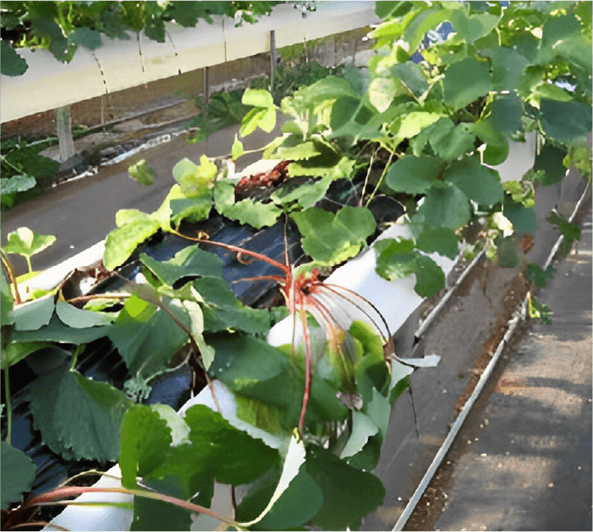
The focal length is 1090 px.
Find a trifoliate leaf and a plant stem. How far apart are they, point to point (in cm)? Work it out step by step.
Trifoliate leaf: pixel (78, 415), depth: about 102.8 cm
Plant stem: pixel (7, 405), depth: about 101.1 cm
Difference in the image plane: about 6.3 cm
Depth difference = 102.8 - 101.1 = 1.7 cm
Total distance = sqrt(difference in the image plane^2 + depth difference^2) = sqrt(6.3^2 + 1.7^2) = 6.5 cm
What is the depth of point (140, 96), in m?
1.432
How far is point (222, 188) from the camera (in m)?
1.447
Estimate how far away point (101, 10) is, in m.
1.381
